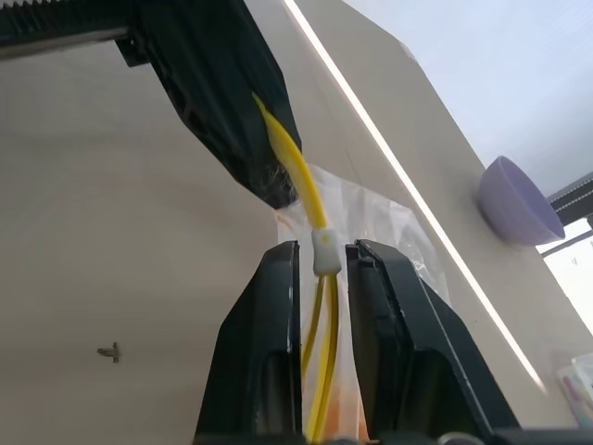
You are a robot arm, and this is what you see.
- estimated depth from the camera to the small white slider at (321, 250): 92 mm
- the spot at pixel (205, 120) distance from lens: 108 mm
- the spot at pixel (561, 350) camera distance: 405 mm
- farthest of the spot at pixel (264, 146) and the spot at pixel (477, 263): The spot at pixel (477, 263)
